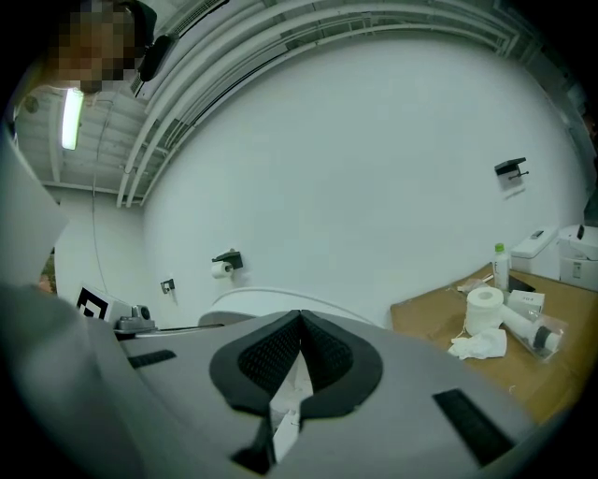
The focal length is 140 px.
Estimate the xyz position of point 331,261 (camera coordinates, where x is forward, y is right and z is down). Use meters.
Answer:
(0.622, 0.139, 0.090)

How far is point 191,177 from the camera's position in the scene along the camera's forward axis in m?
1.016

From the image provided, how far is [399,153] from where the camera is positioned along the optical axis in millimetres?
500

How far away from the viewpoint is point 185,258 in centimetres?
103.2

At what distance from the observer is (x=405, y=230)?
1.673 feet

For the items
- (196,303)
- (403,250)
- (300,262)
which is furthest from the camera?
(196,303)

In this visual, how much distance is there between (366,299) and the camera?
1.856ft

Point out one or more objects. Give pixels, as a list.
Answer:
- lid (281, 302)

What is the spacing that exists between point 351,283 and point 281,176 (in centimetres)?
63.5

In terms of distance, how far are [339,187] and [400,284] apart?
19.86 inches

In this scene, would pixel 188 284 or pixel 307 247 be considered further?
pixel 188 284

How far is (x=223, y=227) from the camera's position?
84.9cm

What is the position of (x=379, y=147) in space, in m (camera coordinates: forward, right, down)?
(0.529, 0.368, -0.436)

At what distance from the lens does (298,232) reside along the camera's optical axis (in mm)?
674

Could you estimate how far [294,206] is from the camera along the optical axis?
68.0 centimetres

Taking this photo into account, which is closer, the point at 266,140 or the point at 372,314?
the point at 372,314

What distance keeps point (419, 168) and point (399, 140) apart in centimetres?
16.3

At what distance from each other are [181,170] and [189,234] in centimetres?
72.4
